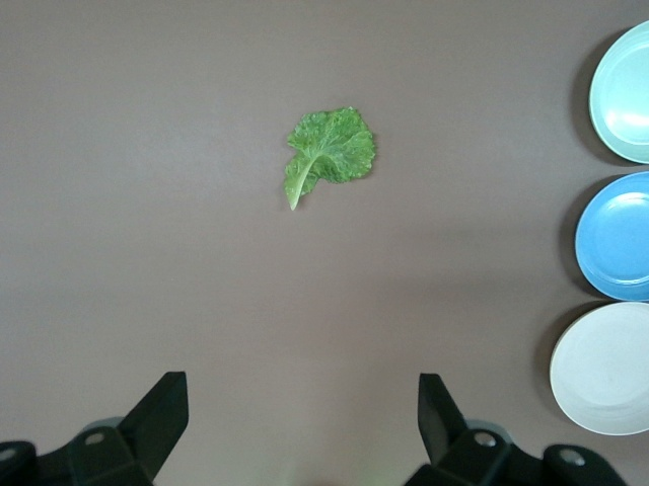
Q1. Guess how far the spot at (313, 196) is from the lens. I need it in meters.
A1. Looks like 0.618 meters.

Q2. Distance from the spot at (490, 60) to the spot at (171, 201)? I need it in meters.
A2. 0.533 meters or so.

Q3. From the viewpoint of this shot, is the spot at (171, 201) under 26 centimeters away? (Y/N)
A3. N

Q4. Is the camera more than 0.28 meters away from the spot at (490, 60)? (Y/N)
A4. Y

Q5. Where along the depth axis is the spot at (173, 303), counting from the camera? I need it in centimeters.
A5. It's roughly 65.3 centimeters from the lens.

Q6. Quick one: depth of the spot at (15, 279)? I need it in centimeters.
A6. It's roughly 65.6 centimeters from the lens.

